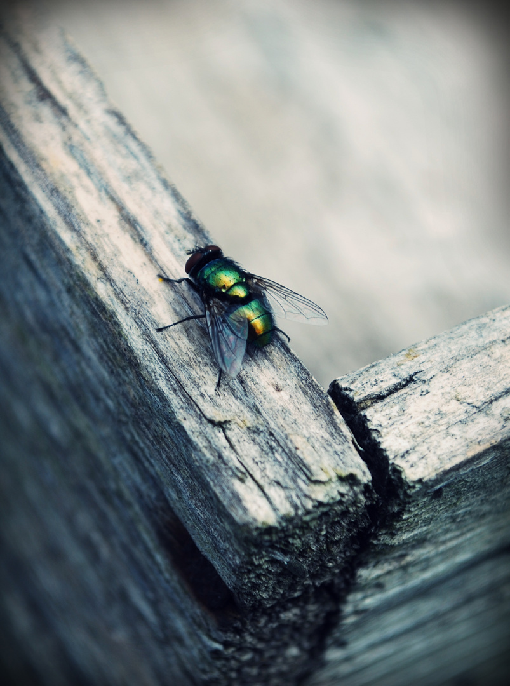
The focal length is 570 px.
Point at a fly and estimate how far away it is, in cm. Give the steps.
Position in the image: (240, 306)
Endpoints: (157, 274), (322, 325)
Apparent span = √((322 − 157)² + (325 − 274)²) = 173 px
Real span ≈ 1.3 cm
Distance from the camera = focal length × real span / apparent span = 570 × 1.3 / 173 = 4.3 cm
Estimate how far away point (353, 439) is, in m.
0.032
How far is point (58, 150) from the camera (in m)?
0.042
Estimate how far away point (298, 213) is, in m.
0.066
